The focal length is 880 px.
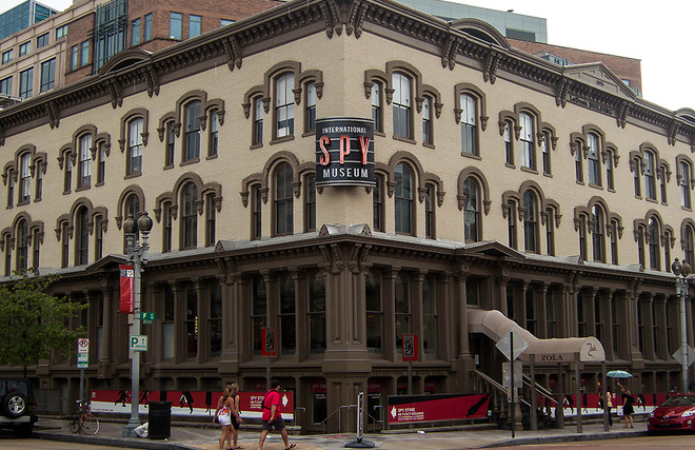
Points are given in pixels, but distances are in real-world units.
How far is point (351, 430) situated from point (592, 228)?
18783mm

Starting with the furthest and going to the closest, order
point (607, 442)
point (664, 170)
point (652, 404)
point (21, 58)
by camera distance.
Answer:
point (21, 58) > point (664, 170) > point (652, 404) > point (607, 442)

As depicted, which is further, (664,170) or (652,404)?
(664,170)

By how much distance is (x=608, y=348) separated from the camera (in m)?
42.8

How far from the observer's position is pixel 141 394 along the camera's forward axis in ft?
117

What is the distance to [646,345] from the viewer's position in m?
45.9

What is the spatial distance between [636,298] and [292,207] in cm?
2122

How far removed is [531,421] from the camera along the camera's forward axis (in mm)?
31232

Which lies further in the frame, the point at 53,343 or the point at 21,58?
the point at 21,58

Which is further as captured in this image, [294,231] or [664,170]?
[664,170]

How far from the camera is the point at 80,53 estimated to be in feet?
189

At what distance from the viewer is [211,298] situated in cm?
3602

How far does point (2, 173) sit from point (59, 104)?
6.49 m

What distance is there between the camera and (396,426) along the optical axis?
28783mm

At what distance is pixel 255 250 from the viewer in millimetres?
32886

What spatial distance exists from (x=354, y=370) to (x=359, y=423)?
5674 mm

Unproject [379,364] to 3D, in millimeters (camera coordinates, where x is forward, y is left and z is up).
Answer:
(31063, -1134, -4903)

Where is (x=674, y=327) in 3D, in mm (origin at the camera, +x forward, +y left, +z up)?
(48141, -18037, -5635)

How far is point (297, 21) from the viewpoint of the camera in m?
33.0

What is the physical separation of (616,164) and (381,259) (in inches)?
754

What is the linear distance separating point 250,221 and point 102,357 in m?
11.4

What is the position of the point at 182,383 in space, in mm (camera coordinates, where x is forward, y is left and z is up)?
(36528, 6789, -6513)

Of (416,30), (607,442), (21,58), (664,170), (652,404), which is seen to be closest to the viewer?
(607,442)
